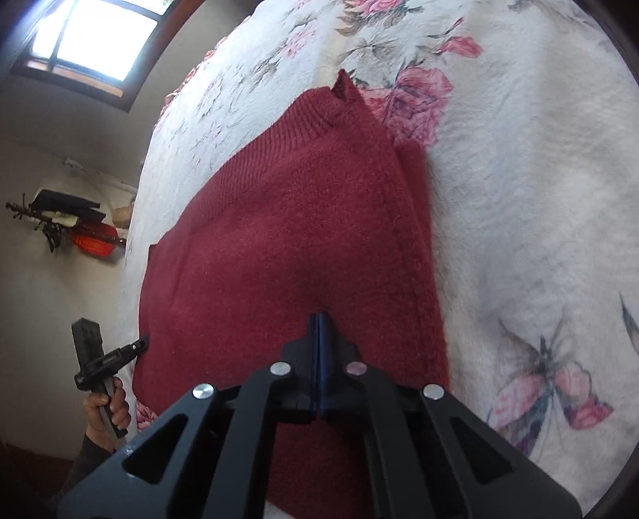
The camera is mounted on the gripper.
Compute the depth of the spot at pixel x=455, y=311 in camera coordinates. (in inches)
~3.4 in.
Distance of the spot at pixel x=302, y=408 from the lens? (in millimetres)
~63 mm.
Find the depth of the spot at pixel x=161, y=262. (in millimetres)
~312 mm.
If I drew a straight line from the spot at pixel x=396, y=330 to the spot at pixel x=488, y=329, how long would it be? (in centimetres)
~3.7 cm.
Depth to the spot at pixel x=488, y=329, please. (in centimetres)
~7.4 cm.
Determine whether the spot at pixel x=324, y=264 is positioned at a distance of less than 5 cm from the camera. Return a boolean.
False
